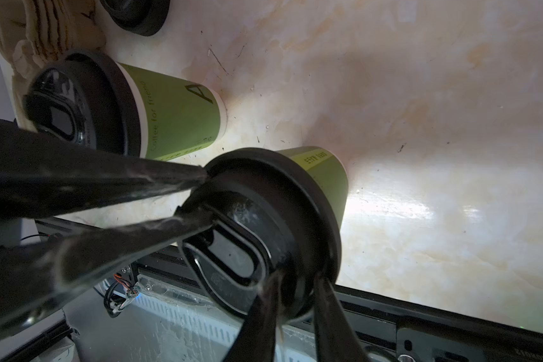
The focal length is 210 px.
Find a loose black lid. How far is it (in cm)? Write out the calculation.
Location: (134, 7)
Endpoints: (104, 8), (168, 8)
Size in the image = 168 - 104 = 64 px
Physical size ≈ 7.0 cm
Depth = focal length * physical size / size in the image = 210 * 7.0 / 64 = 23.0 cm
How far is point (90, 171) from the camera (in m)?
0.068
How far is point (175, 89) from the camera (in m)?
0.180
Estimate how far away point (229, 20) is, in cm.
21.4
